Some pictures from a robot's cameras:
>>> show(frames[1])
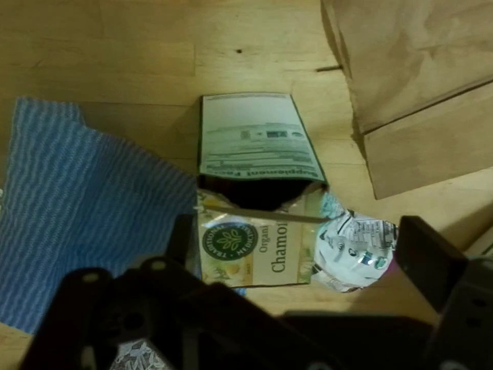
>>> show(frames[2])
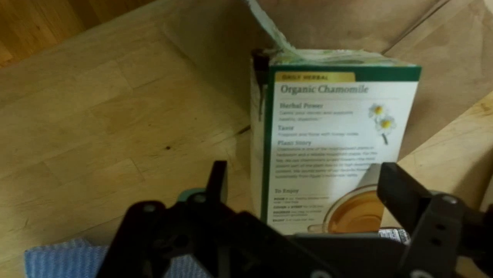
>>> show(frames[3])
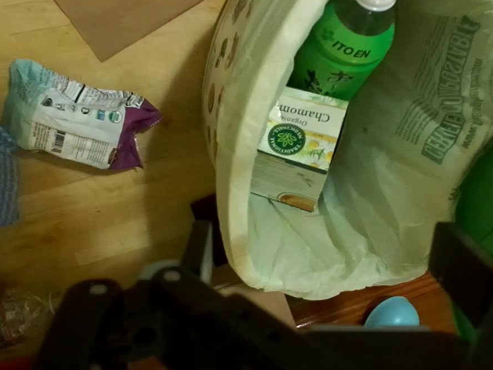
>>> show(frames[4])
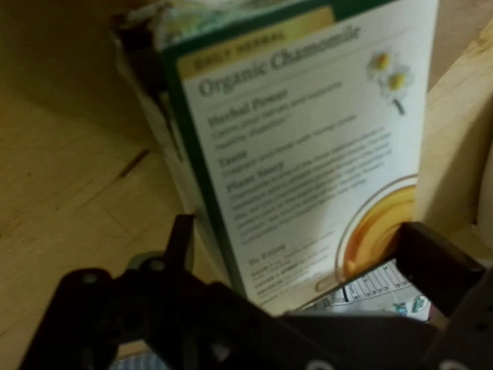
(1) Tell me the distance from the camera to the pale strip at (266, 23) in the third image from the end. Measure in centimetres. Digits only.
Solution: 19.0
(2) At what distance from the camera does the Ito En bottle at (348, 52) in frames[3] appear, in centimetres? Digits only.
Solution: 29.4
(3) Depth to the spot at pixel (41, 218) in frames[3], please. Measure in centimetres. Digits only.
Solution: 47.0
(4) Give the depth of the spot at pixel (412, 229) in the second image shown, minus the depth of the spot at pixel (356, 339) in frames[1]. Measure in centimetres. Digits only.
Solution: 4.1
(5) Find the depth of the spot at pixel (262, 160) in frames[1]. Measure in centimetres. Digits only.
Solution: 20.3
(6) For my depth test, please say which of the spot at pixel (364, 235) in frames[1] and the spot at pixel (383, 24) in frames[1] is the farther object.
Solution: spot at pixel (364, 235) in frames[1]
